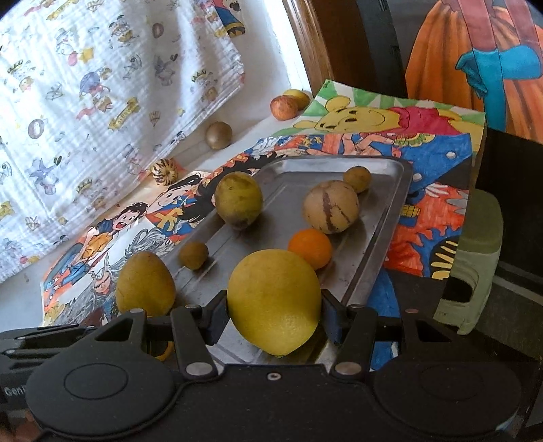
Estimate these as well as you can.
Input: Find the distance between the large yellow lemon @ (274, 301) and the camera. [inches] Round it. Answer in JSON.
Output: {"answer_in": 4}
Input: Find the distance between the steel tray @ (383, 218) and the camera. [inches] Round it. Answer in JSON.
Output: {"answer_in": 8}
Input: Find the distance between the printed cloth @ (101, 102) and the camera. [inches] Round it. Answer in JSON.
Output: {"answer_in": 13}
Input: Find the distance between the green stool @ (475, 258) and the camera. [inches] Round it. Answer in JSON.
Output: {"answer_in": 18}
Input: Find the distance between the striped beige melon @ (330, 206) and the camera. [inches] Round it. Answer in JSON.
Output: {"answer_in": 8}
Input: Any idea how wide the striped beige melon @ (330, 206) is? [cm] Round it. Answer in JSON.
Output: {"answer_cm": 5}
